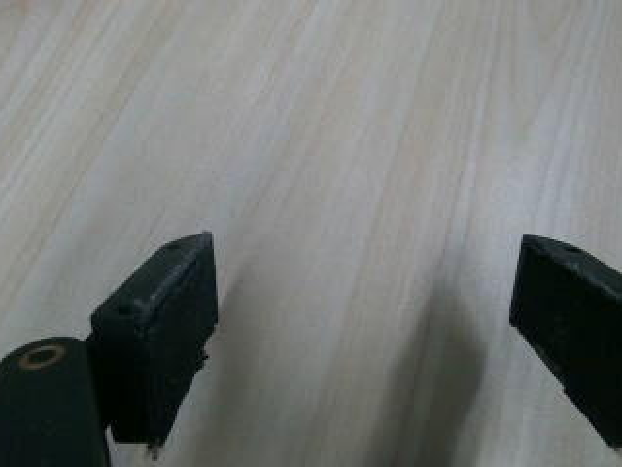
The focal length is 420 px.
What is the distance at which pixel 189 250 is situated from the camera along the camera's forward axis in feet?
0.266

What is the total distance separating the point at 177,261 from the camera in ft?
0.254

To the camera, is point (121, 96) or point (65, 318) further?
point (121, 96)

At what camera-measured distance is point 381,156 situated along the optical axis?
12.9cm

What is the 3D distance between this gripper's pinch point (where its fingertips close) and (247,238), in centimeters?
3.3

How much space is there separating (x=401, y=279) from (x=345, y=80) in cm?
6.7

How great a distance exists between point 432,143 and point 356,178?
27 mm

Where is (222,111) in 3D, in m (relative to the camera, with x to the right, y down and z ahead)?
(-0.027, -0.038, 0.131)

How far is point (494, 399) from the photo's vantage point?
0.353 ft

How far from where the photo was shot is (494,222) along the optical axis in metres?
0.123

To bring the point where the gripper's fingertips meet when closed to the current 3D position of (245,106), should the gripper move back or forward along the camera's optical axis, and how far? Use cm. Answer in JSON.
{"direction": "forward", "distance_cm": 1.9}

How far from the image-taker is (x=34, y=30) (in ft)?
0.452

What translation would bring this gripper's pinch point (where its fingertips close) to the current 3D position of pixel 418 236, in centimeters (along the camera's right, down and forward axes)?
(1.7, -0.7, 0.8)

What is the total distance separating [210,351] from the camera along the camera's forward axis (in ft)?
0.359

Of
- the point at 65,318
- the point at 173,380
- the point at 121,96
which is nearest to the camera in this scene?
the point at 173,380

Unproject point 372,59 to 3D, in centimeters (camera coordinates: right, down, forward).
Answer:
(2.1, -5.8, 14.0)

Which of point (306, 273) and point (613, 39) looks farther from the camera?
point (613, 39)

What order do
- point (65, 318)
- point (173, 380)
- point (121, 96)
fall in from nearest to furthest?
point (173, 380)
point (65, 318)
point (121, 96)

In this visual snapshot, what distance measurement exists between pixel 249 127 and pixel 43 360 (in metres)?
0.088

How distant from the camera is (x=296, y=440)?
0.103 metres

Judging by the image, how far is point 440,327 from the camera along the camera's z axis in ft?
0.371

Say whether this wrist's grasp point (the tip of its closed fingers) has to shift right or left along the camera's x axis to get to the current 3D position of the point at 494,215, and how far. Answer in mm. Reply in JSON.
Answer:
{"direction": "right", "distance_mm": 41}

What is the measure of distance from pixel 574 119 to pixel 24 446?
16.0 cm

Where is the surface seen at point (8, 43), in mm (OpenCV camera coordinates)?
(-95, -60, 136)

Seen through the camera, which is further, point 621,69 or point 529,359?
point 621,69
